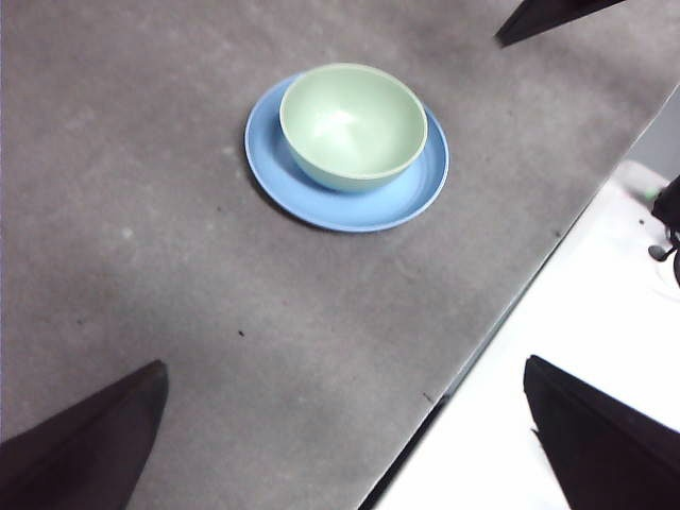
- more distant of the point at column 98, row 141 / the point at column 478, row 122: The point at column 478, row 122.
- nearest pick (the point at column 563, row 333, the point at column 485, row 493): The point at column 485, row 493.
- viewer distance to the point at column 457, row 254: 45.5 centimeters.
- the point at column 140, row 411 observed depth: 10.8 centimeters.
